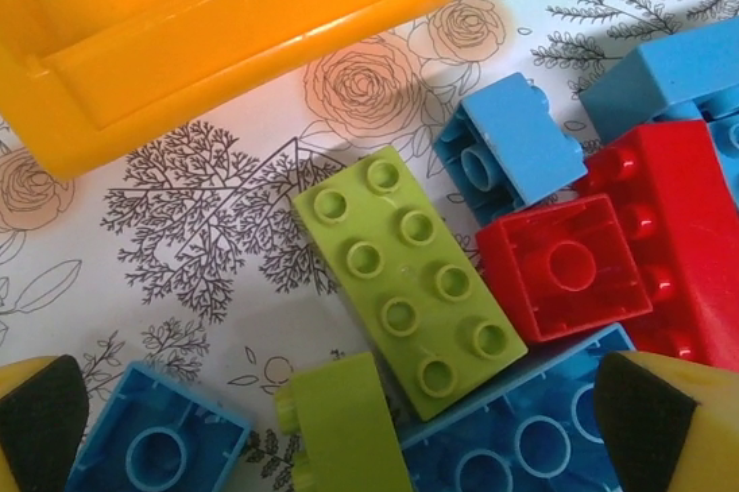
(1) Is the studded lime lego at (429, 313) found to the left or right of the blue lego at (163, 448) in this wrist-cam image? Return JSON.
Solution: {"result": "right"}
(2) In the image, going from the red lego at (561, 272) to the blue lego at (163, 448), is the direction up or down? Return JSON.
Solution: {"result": "down"}
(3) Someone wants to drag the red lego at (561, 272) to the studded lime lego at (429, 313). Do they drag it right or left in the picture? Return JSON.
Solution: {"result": "left"}
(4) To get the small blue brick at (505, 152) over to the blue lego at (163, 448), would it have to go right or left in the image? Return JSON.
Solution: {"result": "left"}
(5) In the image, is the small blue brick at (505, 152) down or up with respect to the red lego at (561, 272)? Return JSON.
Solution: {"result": "up"}
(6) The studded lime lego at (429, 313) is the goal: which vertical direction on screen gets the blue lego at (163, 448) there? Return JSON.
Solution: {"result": "up"}
